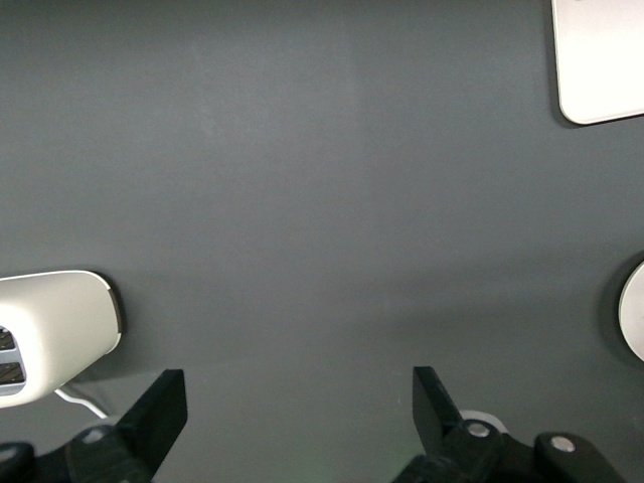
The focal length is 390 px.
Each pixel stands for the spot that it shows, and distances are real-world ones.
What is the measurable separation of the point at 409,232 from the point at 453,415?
459 mm

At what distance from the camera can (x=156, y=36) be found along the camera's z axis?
52.9 centimetres

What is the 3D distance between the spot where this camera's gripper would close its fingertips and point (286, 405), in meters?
0.49

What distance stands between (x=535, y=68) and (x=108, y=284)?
0.69 meters

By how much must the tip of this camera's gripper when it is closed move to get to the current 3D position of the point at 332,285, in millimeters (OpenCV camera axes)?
(21, -4, 415)

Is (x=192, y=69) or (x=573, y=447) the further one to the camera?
(x=192, y=69)

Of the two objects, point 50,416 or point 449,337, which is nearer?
point 449,337

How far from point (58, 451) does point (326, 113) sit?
49.9 centimetres

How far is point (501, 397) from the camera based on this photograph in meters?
0.60

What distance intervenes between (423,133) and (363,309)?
0.27 metres

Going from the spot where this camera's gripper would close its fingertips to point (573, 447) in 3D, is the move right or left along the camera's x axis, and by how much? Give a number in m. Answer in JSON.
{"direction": "right", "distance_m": 0.071}

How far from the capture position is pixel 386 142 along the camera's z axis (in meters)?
0.54

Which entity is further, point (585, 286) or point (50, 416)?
point (50, 416)

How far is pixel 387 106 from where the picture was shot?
534 mm

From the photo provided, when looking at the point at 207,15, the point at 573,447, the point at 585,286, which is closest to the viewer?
the point at 573,447

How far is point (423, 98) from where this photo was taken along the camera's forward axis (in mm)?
531

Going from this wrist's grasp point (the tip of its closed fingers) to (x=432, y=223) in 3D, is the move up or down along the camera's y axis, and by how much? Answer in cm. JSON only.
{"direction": "up", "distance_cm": 9.4}

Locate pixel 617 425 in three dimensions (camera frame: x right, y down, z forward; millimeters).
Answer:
(454, 279, 601)

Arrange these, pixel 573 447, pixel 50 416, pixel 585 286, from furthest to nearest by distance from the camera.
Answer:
pixel 50 416
pixel 585 286
pixel 573 447

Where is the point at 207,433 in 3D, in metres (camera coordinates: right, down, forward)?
(-0.190, 0.304, 0.629)

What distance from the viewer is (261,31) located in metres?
0.52

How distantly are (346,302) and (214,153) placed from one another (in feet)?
0.95

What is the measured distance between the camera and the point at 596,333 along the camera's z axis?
0.58 meters

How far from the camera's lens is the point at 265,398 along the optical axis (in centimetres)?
61.5

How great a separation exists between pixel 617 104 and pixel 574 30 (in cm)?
11.4

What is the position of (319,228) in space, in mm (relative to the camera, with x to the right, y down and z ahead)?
(-8, -24, 566)

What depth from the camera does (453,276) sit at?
22.48 inches
